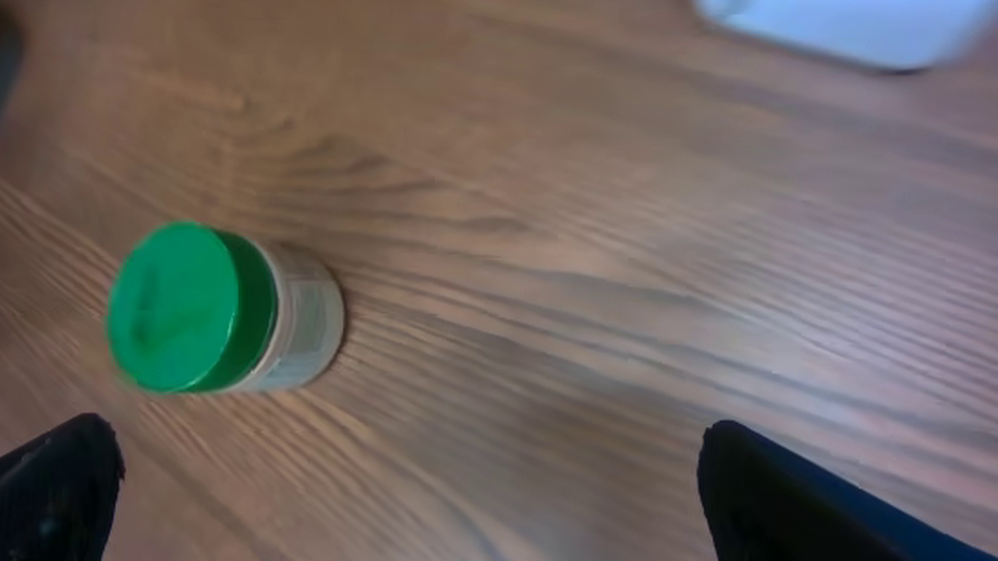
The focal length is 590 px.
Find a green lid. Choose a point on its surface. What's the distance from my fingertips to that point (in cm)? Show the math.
Where the fingertips would meet: pixel (419, 448), depth ~ 9.5 cm
Green lid: pixel (195, 293), depth ~ 21.5 cm
Ahead = object depth - fingertip depth = 21.5 - 9.5 = 12.0 cm
Right of the fingertips ~ -8.3 cm
Down from the fingertips ~ -1.3 cm
Total distance = sqrt(ahead**2 + right**2 + down**2) = sqrt(12.0**2 + (-8.3)**2 + (-1.3)**2) = 14.6 cm
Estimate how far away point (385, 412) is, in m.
0.269
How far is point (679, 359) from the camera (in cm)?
22.9
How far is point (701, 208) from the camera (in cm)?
23.7
